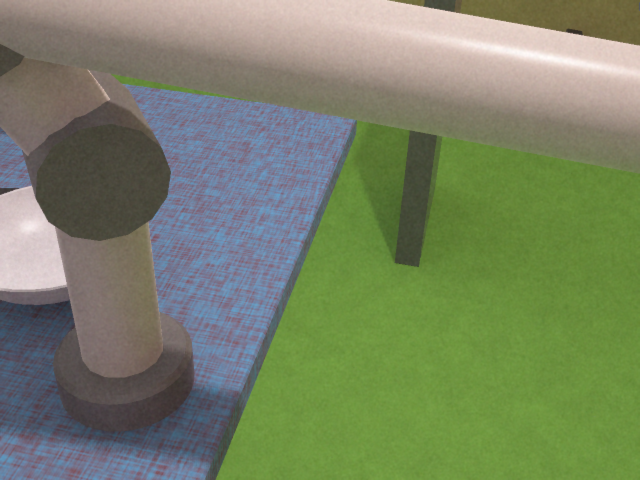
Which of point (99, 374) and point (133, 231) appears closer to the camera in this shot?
point (133, 231)

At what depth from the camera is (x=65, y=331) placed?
60.6 cm

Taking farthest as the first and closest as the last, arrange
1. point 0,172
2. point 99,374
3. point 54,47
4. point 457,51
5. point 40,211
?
point 0,172
point 40,211
point 99,374
point 54,47
point 457,51

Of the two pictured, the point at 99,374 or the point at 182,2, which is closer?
the point at 182,2

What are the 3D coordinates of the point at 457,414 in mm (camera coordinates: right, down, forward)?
(317, 402, 1776)

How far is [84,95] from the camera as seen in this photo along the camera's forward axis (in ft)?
1.34

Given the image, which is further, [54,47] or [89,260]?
[89,260]

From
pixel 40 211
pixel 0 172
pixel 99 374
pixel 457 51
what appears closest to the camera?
pixel 457 51

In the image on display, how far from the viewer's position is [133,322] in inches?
19.63

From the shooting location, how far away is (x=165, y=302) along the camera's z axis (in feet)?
2.09

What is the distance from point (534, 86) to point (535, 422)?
5.143 ft

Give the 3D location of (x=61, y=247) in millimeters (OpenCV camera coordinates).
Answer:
(-158, 5, 471)

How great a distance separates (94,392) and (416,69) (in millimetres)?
314

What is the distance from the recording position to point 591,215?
8.088 feet

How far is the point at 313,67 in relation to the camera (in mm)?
336

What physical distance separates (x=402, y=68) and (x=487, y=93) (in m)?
0.04

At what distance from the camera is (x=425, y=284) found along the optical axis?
2155 mm

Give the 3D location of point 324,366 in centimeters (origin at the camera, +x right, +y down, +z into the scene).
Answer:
(1.1, 30.9, 188.5)

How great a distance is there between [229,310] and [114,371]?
135mm

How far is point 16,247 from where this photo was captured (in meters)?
0.68

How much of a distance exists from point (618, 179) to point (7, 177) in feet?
7.56

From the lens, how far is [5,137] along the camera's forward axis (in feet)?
2.79

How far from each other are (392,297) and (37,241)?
4.903 feet
